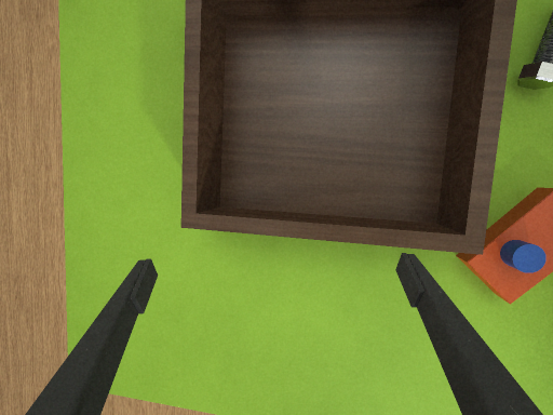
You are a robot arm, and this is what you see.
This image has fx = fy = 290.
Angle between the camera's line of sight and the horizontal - 79°
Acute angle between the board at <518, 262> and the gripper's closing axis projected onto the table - 44°
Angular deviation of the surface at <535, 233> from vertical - 90°
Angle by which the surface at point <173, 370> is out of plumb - 90°
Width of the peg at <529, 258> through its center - 1.6 cm
